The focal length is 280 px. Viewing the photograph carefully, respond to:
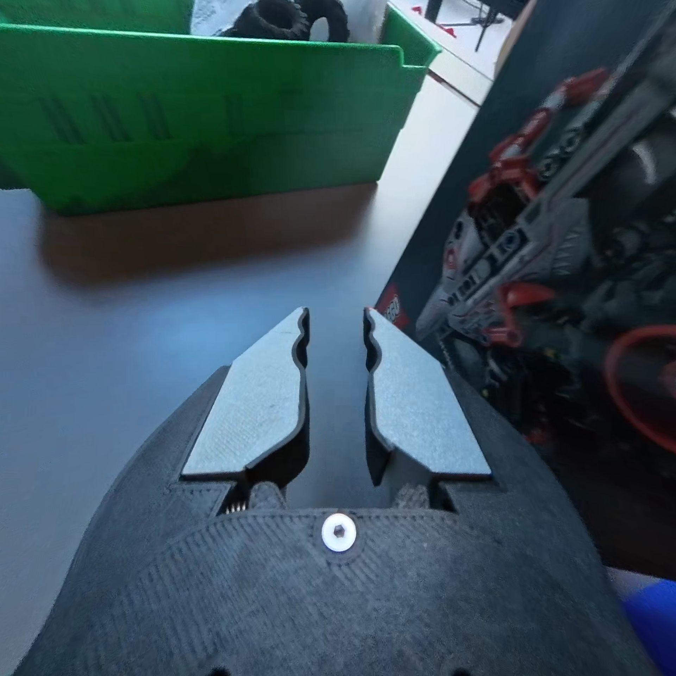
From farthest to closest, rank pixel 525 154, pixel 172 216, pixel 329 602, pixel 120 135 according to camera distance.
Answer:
pixel 172 216
pixel 120 135
pixel 525 154
pixel 329 602

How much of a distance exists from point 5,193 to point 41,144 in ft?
0.29

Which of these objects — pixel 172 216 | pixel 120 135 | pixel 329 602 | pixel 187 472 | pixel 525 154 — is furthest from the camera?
pixel 172 216

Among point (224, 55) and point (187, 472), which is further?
point (224, 55)

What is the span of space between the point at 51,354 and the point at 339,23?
1.018ft

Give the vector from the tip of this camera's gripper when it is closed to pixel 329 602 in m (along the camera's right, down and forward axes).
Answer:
(-0.001, 0.053, -0.111)

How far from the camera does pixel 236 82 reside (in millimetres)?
166

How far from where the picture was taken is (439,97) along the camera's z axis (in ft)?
1.32

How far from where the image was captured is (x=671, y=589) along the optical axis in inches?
5.52

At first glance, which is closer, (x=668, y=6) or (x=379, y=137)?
(x=668, y=6)

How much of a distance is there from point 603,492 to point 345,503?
10.7 cm

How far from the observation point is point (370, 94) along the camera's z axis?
0.20 metres

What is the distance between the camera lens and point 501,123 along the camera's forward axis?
0.09 m

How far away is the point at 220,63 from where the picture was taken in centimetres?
15.6

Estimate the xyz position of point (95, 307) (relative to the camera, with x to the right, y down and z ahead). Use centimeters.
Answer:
(-15.0, -1.9, 17.6)

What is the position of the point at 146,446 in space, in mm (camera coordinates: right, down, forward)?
(-47, 26, 69)

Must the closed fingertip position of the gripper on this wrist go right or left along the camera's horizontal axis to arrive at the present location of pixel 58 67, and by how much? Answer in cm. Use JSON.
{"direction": "left", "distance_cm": 13.3}

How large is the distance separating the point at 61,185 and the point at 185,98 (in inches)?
3.92

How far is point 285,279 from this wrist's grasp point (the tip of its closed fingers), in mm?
75

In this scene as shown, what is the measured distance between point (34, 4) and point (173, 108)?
0.21 meters

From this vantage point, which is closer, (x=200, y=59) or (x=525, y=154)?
(x=525, y=154)

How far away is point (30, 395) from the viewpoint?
0.15 meters

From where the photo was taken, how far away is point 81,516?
128 millimetres

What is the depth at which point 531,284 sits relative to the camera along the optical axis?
90 mm

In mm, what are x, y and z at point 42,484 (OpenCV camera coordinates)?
(-137, 68, 132)

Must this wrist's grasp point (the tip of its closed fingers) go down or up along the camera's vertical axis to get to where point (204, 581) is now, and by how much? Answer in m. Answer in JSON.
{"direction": "down", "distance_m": 0.052}

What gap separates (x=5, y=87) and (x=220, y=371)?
182mm
